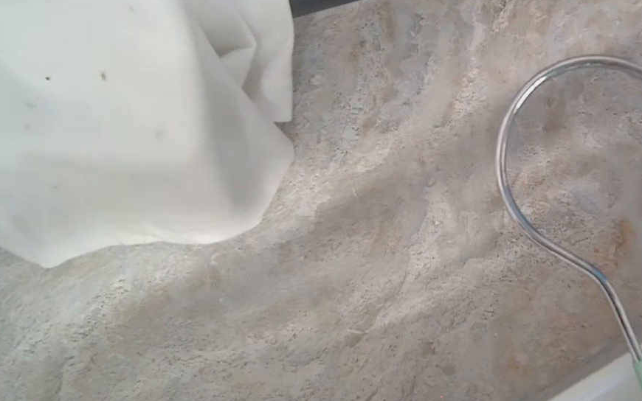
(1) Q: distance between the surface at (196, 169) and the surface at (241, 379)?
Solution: 95 millimetres.
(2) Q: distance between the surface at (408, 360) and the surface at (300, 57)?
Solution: 137 millimetres.
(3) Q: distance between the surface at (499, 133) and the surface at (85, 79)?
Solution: 158 millimetres.
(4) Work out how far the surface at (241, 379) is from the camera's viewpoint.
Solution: 241 millimetres.
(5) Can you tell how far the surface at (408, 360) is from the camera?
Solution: 224 millimetres.
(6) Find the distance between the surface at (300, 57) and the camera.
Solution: 233 millimetres.
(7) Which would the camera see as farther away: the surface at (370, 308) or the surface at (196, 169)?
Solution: The surface at (370, 308).
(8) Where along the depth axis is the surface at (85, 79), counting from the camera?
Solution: 186 millimetres.
